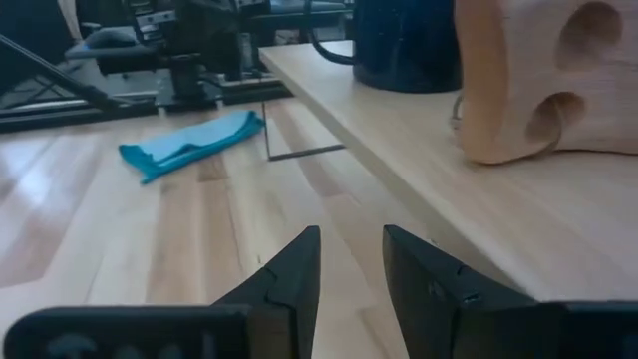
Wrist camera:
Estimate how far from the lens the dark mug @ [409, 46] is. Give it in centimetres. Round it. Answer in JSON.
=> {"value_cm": 21}
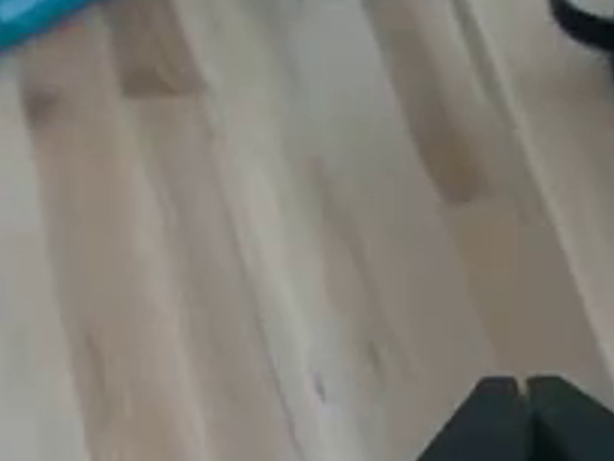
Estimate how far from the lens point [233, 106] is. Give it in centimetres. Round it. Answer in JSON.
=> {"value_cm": 47}
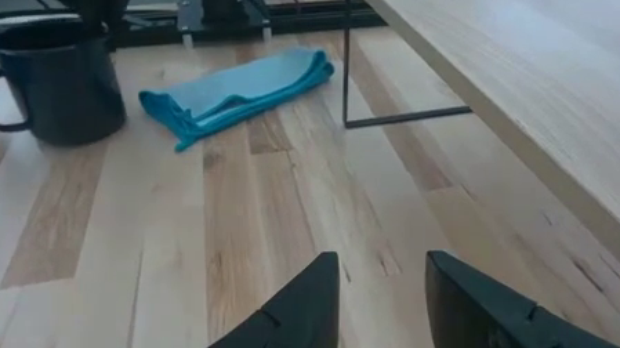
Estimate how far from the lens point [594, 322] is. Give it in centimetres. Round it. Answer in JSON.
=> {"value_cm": 26}
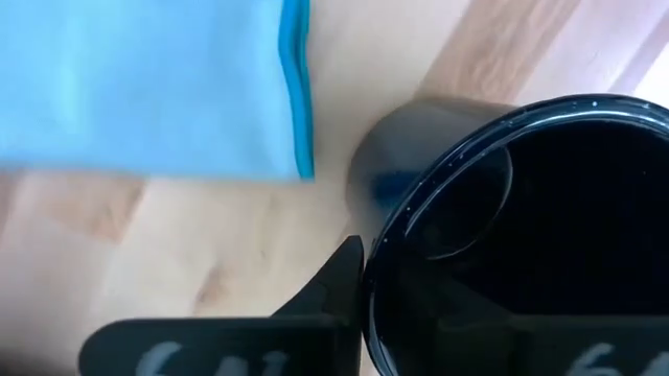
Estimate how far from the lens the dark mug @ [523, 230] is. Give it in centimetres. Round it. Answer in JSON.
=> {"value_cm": 15}
